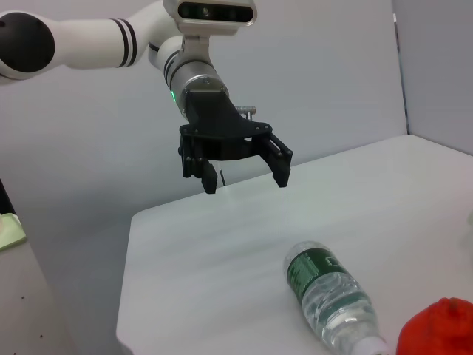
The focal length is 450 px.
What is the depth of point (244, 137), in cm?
43.5
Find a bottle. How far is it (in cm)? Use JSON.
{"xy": [332, 296], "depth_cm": 40.4}
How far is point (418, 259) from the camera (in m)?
0.522
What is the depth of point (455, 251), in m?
0.521
